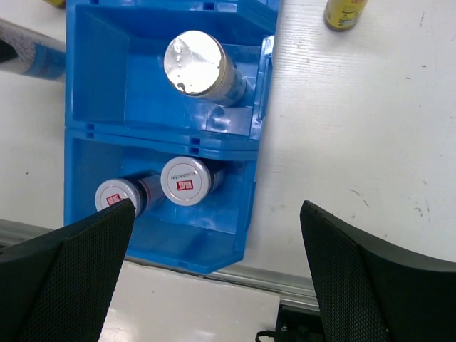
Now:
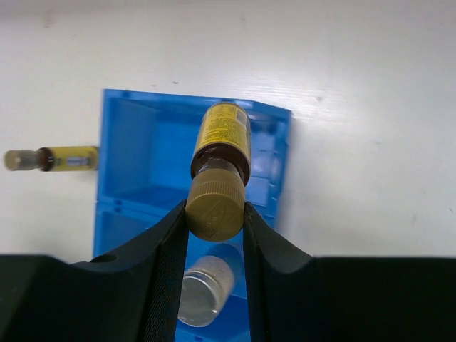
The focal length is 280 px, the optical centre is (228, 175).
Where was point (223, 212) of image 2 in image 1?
moved
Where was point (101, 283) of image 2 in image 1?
on the gripper
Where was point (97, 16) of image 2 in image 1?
out of view
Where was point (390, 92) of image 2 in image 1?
out of view
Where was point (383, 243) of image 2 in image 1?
[390, 52]
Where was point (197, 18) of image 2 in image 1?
out of view
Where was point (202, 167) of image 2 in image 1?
moved
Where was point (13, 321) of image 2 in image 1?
on the gripper
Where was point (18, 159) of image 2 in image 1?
out of view
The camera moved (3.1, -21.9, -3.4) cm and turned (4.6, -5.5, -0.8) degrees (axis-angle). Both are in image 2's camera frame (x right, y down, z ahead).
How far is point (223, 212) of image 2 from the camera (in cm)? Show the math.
In image 1: it moved, so can't triangulate
Depth by eye ≈ 13.1 cm
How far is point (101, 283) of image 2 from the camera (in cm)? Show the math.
In image 1: it moves with the camera, so can't triangulate
Depth by eye ≈ 4.6 cm
